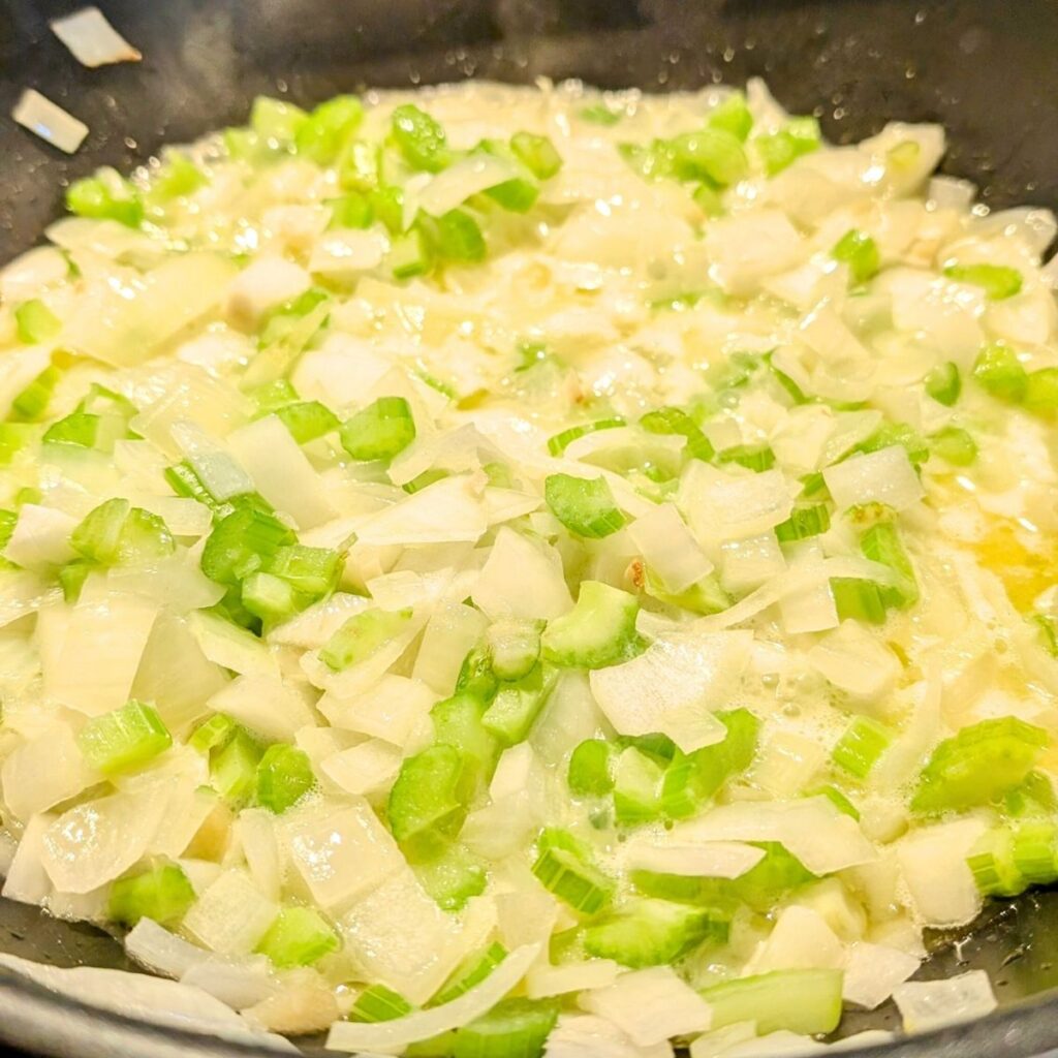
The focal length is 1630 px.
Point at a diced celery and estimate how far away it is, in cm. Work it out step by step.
Location: (780, 1001)
Edge pixels: (708, 1003), (840, 1000)
Size in the image = √((840 − 708)² + (1003 − 1000)²) = 132 px
Real size ≈ 1.6 cm
Depth = focal length × real size ÷ size in the image = 1630 × 1.6 ÷ 132 = 19.8 cm
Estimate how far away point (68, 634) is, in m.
0.22
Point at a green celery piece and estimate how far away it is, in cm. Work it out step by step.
Location: (653, 932)
Edge pixels: (584, 940), (729, 923)
Size in the image = √((729 − 584)² + (940 − 923)²) = 146 px
Real size ≈ 1.8 cm
Depth = focal length × real size ÷ size in the image = 1630 × 1.8 ÷ 146 = 20.1 cm
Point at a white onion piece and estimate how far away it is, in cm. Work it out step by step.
Location: (436, 1014)
Edge pixels: (328, 1050), (537, 953)
Size in the image = √((537 − 328)² + (1050 − 953)²) = 230 px
Real size ≈ 2.7 cm
Depth = focal length × real size ÷ size in the image = 1630 × 2.7 ÷ 230 = 19.1 cm
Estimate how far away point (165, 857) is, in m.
0.21
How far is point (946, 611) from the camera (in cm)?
24.3
